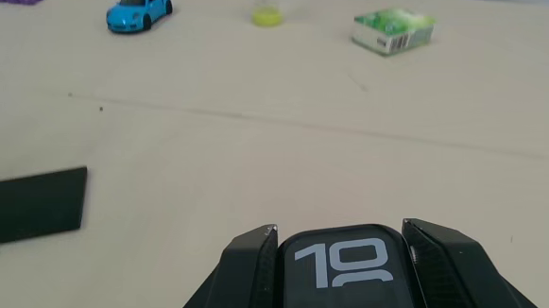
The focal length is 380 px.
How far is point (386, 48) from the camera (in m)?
0.38
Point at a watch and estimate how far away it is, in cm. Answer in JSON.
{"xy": [346, 299], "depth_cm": 8.1}
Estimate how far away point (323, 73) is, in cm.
34.9
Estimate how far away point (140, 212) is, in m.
0.21
